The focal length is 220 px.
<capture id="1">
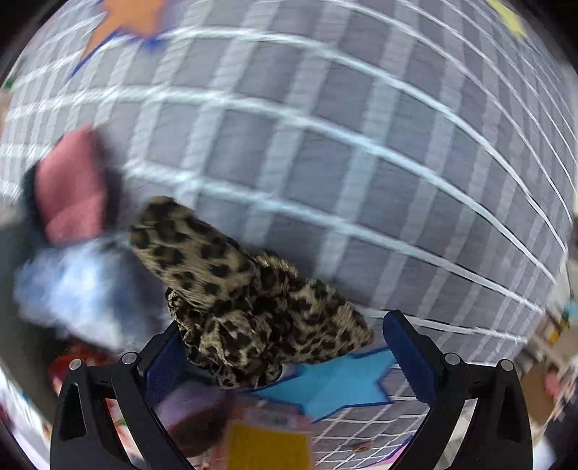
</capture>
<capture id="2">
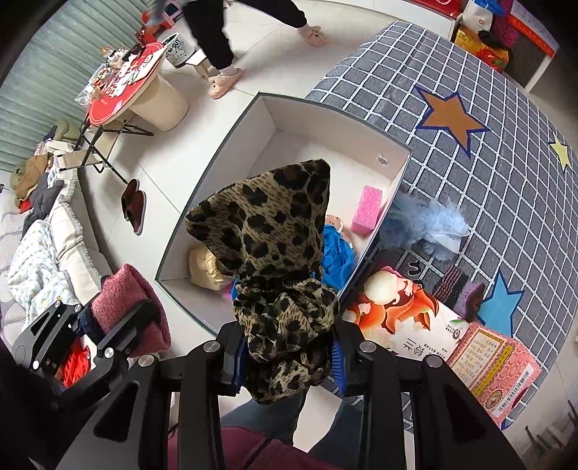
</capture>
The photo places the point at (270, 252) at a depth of 7.6 cm.
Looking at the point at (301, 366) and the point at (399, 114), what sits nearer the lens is the point at (301, 366).
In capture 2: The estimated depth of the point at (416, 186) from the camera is 27.6 cm.
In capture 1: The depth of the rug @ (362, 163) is 9.1 cm.
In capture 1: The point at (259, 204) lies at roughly 9.6 cm from the camera.
